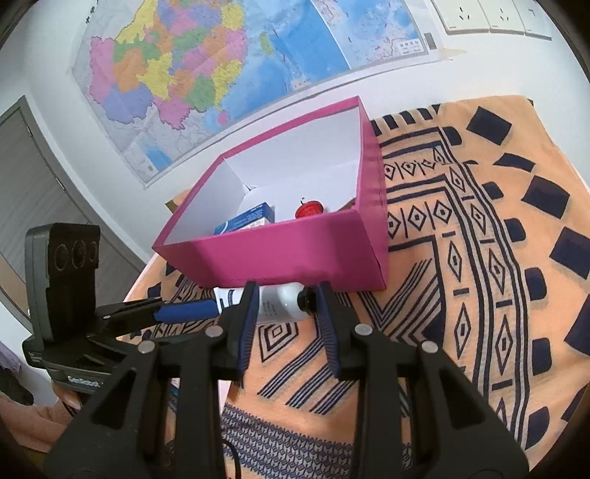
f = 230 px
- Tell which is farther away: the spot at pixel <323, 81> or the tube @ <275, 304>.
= spot at pixel <323, 81>
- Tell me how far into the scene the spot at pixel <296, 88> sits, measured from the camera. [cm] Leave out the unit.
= 33.5
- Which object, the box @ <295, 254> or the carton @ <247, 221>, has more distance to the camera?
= carton
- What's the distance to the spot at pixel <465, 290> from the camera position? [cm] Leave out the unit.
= 14.4
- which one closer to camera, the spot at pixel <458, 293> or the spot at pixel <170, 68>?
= spot at pixel <458, 293>
